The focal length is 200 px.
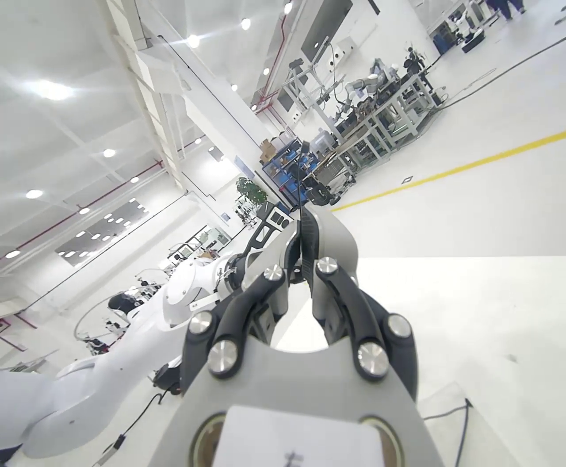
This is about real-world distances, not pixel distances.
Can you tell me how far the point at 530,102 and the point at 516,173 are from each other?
1.18 metres

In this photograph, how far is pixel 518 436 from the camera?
20.8 centimetres

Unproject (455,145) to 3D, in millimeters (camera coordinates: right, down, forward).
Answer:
(1824, -865, 2312)

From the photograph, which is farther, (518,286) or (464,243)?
(464,243)

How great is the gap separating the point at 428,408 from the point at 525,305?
20.9 centimetres

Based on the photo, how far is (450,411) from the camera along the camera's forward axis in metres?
0.26

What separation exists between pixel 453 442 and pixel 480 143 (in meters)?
2.61

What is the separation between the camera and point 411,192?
2.21m

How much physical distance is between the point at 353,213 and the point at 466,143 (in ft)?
4.86

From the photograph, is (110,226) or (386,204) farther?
(110,226)

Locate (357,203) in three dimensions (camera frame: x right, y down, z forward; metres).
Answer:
(0.912, -0.246, 3.106)

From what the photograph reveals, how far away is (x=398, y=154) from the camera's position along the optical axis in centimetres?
346.5

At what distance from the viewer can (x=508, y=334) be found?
282 mm

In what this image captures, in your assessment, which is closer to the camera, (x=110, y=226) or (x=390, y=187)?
(x=390, y=187)

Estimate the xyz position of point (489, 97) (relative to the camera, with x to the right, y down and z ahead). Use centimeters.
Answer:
(252.9, -161.6, 263.0)

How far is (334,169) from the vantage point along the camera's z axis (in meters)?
4.79

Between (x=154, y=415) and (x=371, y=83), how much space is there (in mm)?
5592

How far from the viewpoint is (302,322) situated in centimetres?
61.5

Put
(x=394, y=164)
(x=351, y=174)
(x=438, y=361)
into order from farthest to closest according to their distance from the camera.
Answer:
1. (x=351, y=174)
2. (x=394, y=164)
3. (x=438, y=361)

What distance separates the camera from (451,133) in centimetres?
261.5

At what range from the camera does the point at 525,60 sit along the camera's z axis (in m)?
2.71

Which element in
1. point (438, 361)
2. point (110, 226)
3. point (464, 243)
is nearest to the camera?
point (438, 361)

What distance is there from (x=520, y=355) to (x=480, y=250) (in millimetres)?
1195
